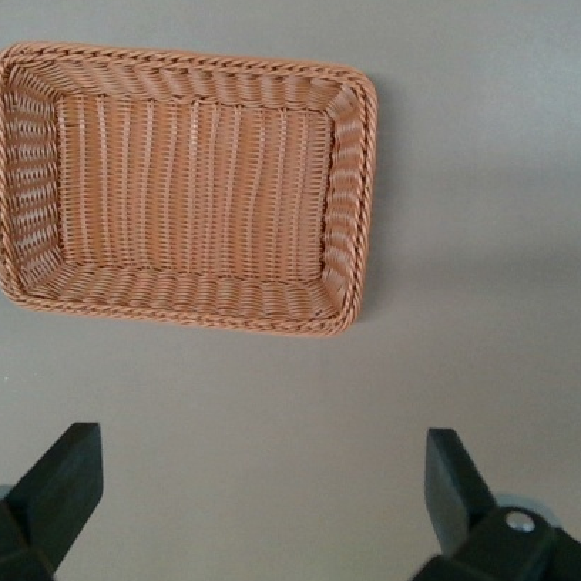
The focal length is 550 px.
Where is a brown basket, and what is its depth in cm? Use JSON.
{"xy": [182, 187], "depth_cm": 55.4}
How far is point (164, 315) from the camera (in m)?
0.522
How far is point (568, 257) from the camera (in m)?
0.555
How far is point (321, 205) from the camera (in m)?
0.552
